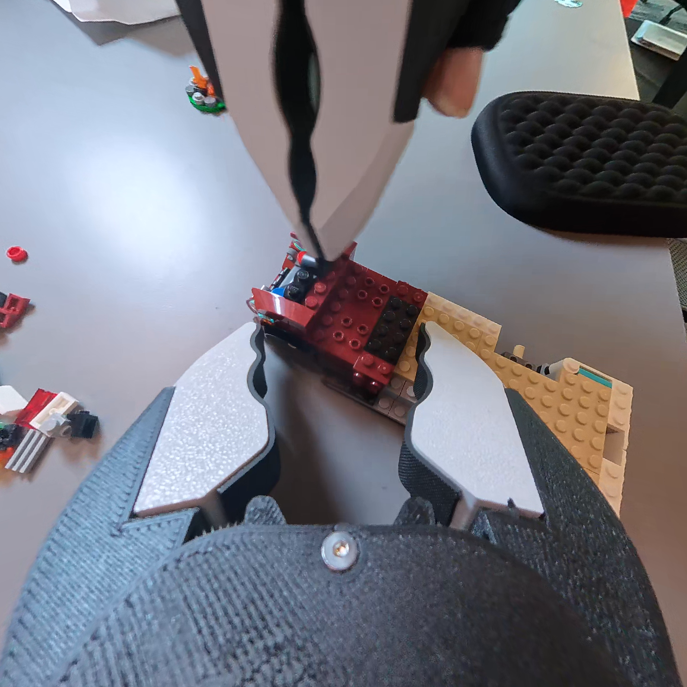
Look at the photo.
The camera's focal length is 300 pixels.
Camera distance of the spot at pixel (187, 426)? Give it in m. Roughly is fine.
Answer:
0.08 m
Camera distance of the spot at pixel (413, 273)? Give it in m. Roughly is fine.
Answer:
0.18 m
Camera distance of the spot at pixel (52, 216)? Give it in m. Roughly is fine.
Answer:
0.17 m
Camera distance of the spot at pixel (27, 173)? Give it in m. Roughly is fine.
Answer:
0.18 m
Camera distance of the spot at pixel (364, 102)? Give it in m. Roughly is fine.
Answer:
0.08 m
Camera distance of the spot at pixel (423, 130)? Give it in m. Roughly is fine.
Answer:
0.23 m
